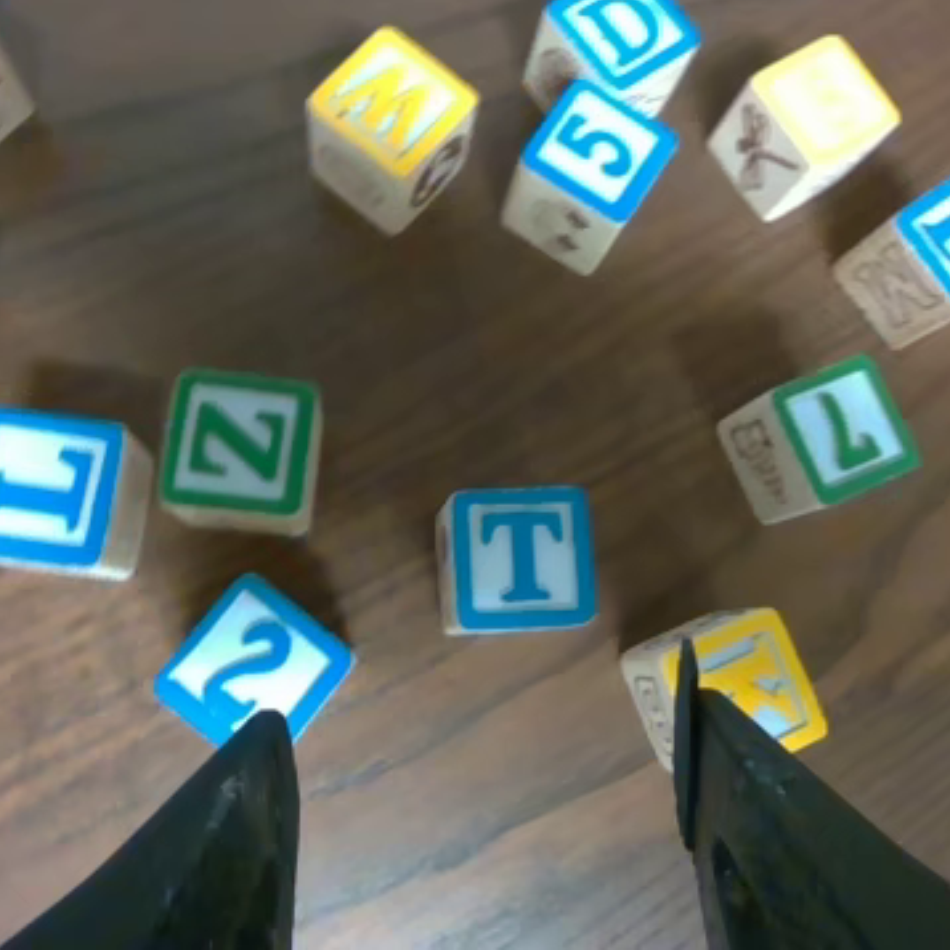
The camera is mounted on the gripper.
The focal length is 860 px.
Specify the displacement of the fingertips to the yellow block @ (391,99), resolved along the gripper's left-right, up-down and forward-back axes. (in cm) left by 1.9, up by 6.6, forward by 14.8
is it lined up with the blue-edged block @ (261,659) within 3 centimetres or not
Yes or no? No
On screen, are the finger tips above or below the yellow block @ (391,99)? Below
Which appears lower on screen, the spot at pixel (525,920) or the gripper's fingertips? The spot at pixel (525,920)
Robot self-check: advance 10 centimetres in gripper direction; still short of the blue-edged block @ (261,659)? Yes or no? No
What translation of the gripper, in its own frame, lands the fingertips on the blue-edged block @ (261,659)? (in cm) left by 4.2, down by 3.5, forward by 6.9
